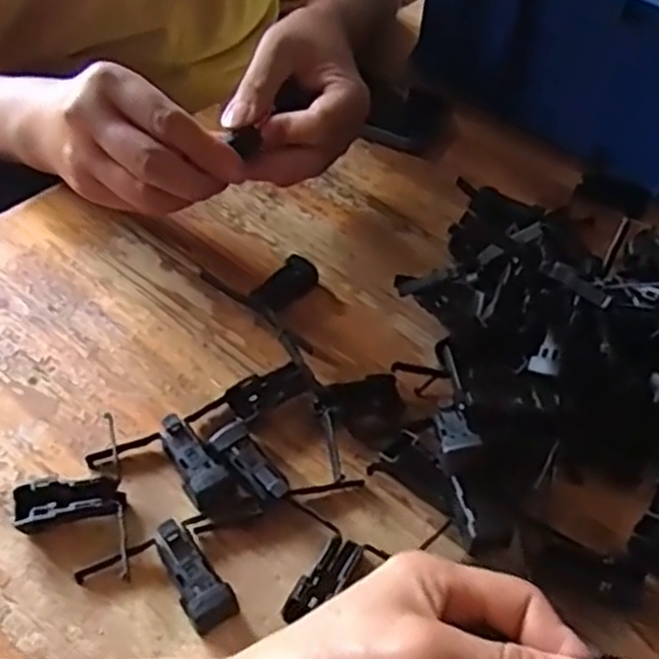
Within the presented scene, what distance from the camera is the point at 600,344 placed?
368mm

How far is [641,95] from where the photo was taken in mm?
502

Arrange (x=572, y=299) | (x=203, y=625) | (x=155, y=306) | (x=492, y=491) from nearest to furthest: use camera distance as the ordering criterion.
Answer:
(x=203, y=625), (x=492, y=491), (x=572, y=299), (x=155, y=306)

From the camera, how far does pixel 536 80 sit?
556 millimetres

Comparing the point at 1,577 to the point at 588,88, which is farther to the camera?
the point at 588,88

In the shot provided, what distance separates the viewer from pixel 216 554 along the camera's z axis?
0.338m

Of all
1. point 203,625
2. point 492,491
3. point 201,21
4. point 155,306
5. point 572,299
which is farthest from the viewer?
point 201,21

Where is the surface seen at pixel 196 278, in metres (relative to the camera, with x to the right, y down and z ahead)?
(-0.080, -0.031, 0.446)

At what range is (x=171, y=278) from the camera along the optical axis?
448 mm

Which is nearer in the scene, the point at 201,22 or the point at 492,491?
the point at 492,491

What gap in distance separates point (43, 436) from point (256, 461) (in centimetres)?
10.8

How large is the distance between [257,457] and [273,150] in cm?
16.6

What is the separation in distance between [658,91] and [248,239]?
0.282 meters

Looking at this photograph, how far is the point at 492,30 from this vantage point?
0.561 m

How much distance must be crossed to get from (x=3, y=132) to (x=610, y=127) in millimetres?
408

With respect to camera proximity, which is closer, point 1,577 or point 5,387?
point 1,577

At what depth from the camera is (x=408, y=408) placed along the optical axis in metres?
0.386

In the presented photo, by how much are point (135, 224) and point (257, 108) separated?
119 mm

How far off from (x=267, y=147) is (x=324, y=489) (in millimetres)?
184

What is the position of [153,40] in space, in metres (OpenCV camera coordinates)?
(-0.160, -0.261, 0.674)

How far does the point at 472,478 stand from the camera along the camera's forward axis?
1.126 ft

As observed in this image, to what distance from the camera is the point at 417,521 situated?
35.8cm

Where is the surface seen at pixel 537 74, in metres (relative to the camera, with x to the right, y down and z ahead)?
(0.152, -0.187, 0.553)
